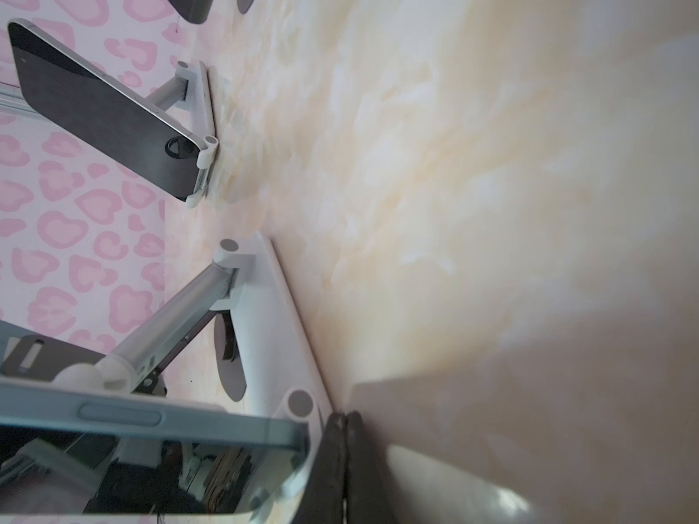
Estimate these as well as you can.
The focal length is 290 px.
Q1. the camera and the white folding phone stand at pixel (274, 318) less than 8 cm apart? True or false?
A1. False.

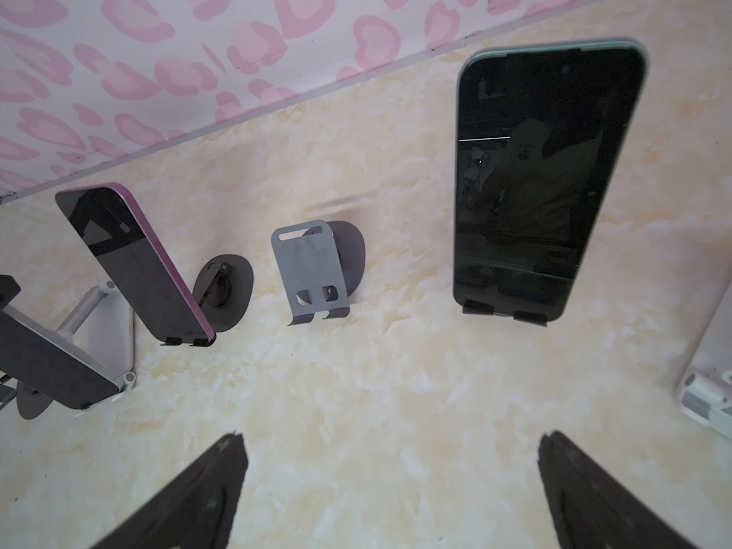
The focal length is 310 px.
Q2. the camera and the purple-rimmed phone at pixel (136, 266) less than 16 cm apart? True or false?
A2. False.

